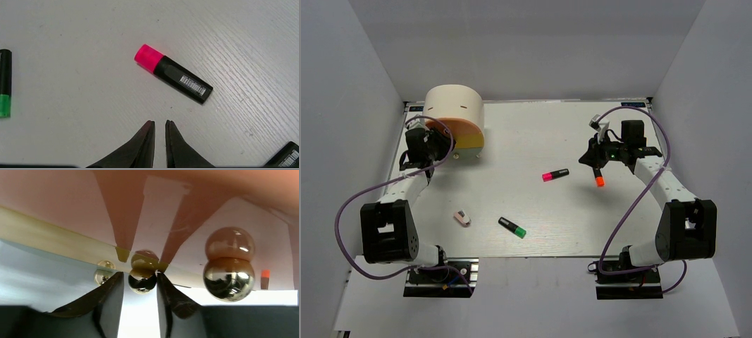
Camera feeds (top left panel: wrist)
Question: If we only count the gripper's forward direction, how far is the pink-capped highlighter @ (173, 73) from the fingertips?
A) 0.124 meters
B) 0.219 meters
C) 0.387 meters
Answer: A

Question: How far is the pink-capped highlighter @ (173, 73) laterally from where the fingertips are?
Answer: right: 0.009 meters

